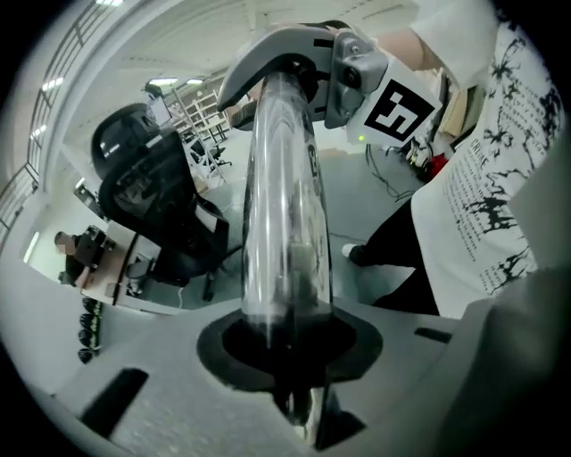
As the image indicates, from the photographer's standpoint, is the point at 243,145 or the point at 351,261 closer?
the point at 351,261

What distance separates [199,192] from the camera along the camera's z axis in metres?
2.038

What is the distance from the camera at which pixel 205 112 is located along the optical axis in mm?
4425

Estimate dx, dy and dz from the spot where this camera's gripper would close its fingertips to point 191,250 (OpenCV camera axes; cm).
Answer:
(-48.8, 6.0, 48.8)

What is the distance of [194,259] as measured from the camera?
599 millimetres

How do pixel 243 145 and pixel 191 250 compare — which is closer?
pixel 191 250

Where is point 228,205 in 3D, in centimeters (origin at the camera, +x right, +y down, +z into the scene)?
(-74.5, -29.2, 166.6)

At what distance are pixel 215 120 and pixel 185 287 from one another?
23.239 feet

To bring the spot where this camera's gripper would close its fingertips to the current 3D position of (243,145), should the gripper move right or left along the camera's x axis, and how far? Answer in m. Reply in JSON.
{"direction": "left", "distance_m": 1.364}

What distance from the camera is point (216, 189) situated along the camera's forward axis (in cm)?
194.8

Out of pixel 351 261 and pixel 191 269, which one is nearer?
pixel 191 269

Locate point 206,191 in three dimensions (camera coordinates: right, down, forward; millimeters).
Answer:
(-1310, -606, 1996)

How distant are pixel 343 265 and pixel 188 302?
1.453m

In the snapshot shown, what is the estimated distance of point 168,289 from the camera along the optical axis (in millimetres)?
1115

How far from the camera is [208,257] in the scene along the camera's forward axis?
0.667m

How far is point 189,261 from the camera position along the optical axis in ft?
1.925

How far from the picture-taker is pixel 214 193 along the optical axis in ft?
6.242

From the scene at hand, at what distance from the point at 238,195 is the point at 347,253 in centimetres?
149.6

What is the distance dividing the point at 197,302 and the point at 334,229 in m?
1.450

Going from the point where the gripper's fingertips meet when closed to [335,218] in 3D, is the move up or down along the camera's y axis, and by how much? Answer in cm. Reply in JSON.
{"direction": "up", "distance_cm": 15.4}

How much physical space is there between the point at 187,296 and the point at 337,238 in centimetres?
154.2

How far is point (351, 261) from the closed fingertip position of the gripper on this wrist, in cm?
113.9

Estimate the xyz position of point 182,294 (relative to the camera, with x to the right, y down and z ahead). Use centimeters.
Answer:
(-102.7, 66.5, 106.1)

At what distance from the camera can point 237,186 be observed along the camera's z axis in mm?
1867

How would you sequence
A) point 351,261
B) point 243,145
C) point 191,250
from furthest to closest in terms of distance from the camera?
point 243,145, point 351,261, point 191,250

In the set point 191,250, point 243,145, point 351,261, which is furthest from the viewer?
point 243,145

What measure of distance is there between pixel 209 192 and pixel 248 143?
9.078ft
